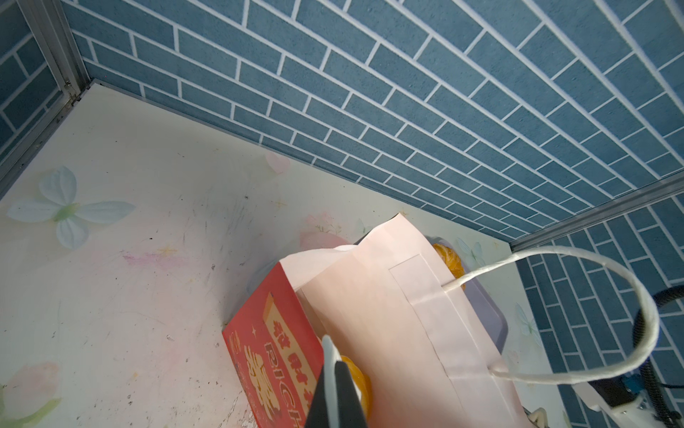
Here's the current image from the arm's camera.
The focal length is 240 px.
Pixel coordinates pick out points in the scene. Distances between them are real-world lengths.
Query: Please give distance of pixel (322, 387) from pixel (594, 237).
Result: 0.967 m
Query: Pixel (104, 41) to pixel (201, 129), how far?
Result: 0.169 m
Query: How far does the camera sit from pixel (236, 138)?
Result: 0.501 m
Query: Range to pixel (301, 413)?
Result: 0.160 m
